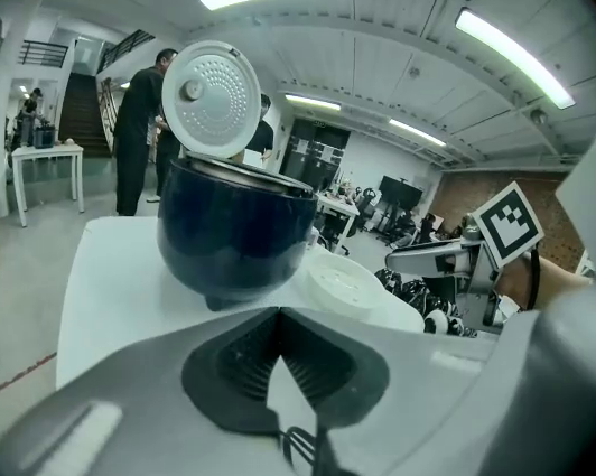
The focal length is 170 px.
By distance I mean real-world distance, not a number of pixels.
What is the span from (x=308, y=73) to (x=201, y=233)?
3.75 m

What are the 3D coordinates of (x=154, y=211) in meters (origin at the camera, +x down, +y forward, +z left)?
(-0.319, 1.691, 1.831)

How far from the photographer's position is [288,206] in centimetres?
21.4

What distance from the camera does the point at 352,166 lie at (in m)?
4.67

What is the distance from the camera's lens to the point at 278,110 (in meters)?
3.48

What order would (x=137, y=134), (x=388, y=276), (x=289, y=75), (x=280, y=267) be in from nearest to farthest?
(x=280, y=267) < (x=137, y=134) < (x=388, y=276) < (x=289, y=75)

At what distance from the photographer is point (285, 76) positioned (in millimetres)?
2600

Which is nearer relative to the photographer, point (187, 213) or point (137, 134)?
point (187, 213)

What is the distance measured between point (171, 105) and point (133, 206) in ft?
5.43

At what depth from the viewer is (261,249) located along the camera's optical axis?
8.67 inches

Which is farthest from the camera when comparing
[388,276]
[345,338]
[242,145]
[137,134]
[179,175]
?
[388,276]

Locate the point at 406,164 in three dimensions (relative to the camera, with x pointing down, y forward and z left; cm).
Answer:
(-205.7, 427.2, -317.5)

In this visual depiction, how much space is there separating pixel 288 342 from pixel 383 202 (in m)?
5.37

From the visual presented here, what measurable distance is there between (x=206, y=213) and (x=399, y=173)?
5.55m

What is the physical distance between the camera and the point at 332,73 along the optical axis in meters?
2.18

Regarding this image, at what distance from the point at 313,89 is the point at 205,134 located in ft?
12.85

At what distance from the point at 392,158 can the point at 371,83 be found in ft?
8.59

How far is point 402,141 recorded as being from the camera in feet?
12.81

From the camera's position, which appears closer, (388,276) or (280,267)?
(280,267)

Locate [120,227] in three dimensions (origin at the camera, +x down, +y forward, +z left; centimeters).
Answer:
(-1.7, 30.7, 46.7)

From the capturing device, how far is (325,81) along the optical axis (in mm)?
2496

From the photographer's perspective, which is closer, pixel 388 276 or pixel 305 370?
pixel 305 370

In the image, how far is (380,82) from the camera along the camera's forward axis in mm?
2033
